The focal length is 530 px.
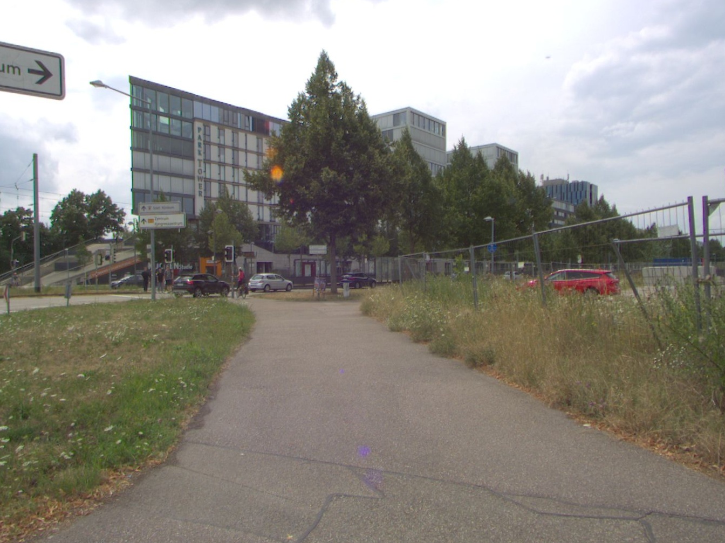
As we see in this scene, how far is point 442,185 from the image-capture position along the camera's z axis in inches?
2016

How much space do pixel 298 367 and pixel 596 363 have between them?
416 centimetres

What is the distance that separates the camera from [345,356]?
29.9 ft

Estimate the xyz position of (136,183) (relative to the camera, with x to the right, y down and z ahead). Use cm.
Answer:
(-3309, -1236, 7495)

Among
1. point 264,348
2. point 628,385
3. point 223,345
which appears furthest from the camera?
point 264,348

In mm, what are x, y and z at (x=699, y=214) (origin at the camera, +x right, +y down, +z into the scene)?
(3069, -498, 5183)

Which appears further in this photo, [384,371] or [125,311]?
[125,311]

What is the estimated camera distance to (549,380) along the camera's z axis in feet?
19.8

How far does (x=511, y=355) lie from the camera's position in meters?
7.35

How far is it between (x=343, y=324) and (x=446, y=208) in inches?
1392

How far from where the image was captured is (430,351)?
9.38 metres

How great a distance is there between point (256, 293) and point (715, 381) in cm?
3194

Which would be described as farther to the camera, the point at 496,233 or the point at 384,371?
the point at 496,233

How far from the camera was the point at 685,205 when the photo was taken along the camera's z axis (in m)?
5.27

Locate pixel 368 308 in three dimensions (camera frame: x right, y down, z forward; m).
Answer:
(0.19, 1.20, 17.67)

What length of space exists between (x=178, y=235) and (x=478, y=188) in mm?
36890

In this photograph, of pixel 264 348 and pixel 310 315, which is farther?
pixel 310 315

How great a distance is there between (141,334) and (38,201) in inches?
1059

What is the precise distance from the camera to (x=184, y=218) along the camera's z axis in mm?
25206

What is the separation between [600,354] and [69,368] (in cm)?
687

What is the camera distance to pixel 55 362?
24.7ft

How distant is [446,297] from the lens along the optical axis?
13403 millimetres

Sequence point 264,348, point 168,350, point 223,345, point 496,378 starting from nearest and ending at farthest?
1. point 496,378
2. point 168,350
3. point 223,345
4. point 264,348
